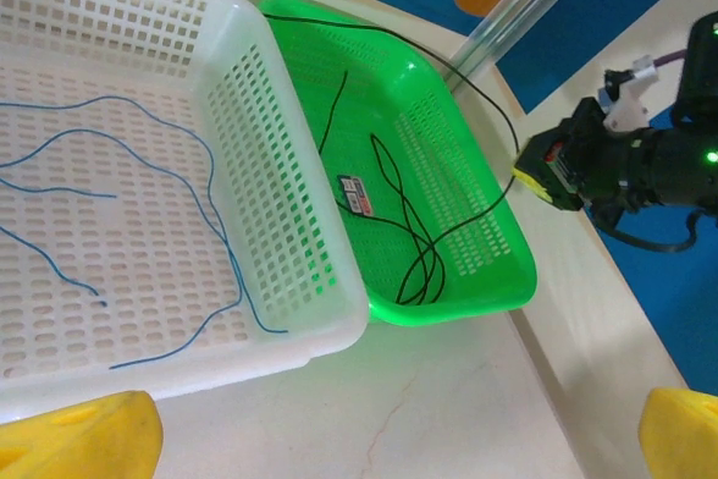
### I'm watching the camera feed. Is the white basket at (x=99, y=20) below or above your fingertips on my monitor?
above

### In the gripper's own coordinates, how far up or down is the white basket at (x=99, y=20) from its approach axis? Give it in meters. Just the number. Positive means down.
-0.063

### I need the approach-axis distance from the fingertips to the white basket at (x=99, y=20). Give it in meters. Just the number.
0.367

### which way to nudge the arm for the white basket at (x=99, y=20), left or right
left

